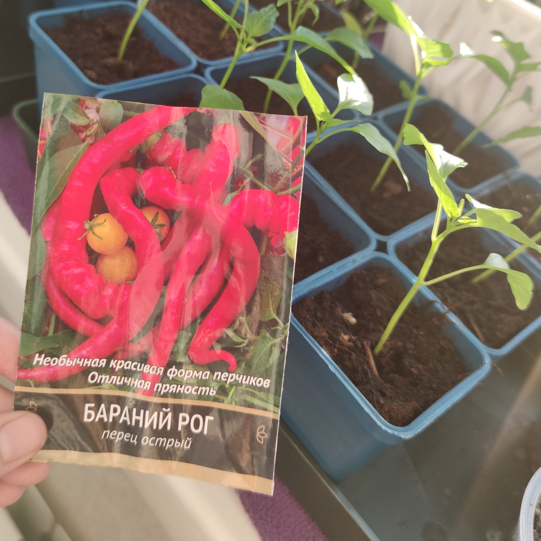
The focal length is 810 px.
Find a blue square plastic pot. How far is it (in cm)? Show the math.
Pixel: (340, 397)
Endpoints: (300, 438), (440, 304)
Size in the image = √((440 − 300)² + (438 − 304)²) = 194 px
True size ≈ 8.4 cm
Distance from the camera = focal length × true size / size in the image = 810 × 8.4 / 194 = 35.1 cm
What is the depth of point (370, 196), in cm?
45.8
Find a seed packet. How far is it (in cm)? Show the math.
Pixel: (161, 287)
Endpoints: (157, 471), (163, 106)
Size in the image = √((163 − 157)² + (471 − 106)²) = 365 px
True size ≈ 13.0 cm
Distance from the camera = focal length × true size / size in the image = 810 × 13.0 / 365 = 28.8 cm
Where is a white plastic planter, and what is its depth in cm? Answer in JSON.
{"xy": [508, 14], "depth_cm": 47.6}
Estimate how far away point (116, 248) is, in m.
0.288
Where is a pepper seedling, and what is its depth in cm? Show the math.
Pixel: (457, 224)
Endpoints: (412, 125), (521, 309)
Size in the image = √((521 − 412)² + (309 − 125)²) = 214 px
True size ≈ 8.2 cm
Distance from the camera = focal length × true size / size in the image = 810 × 8.2 / 214 = 31.0 cm
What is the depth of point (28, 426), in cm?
27.9
